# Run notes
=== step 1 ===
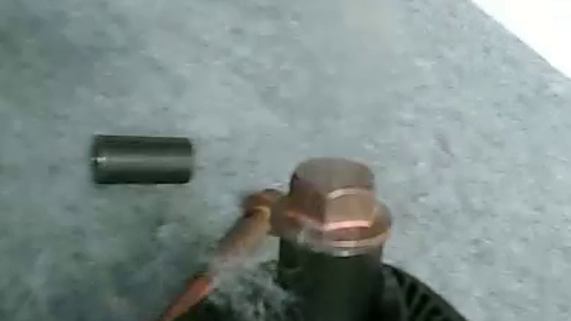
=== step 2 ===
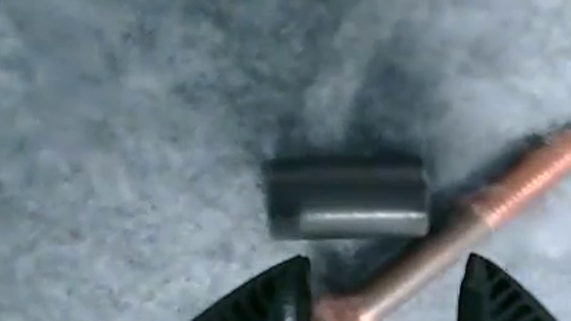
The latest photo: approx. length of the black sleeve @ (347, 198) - 3.4 cm.
